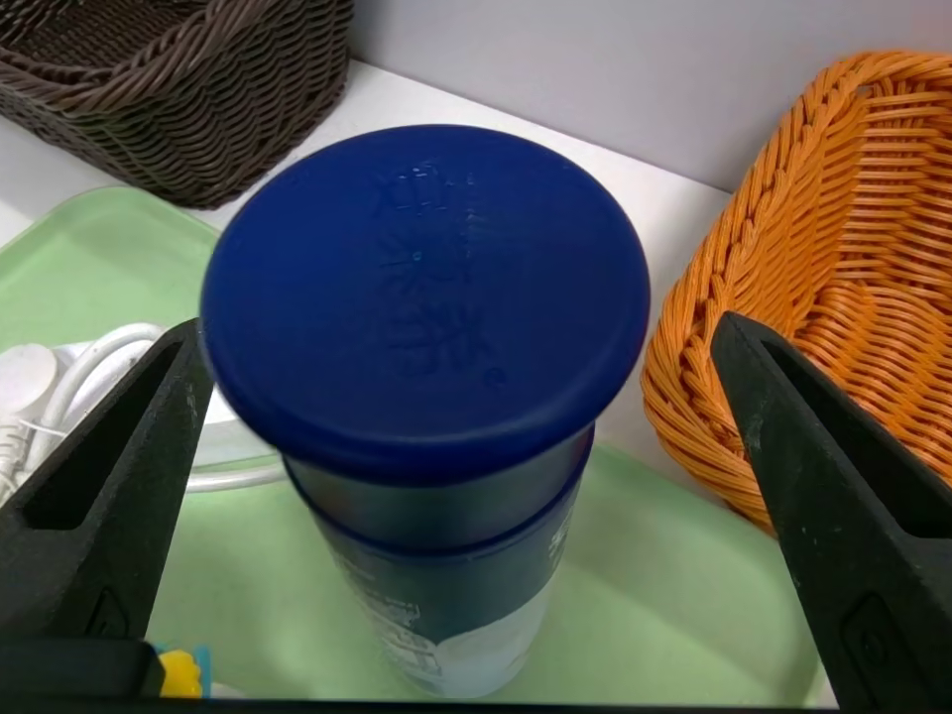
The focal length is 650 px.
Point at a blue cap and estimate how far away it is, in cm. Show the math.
Pixel: (427, 294)
Edge pixels: (202, 305), (648, 305)
Size in pixels = 648 - 202 = 446 px
Real size ≈ 4.6 cm
Depth = focal length * real size / size in pixels = 650 * 4.6 / 446 = 6.7 cm
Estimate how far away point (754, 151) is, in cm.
29.7
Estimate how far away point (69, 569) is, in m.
0.067
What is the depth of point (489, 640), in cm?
12.6
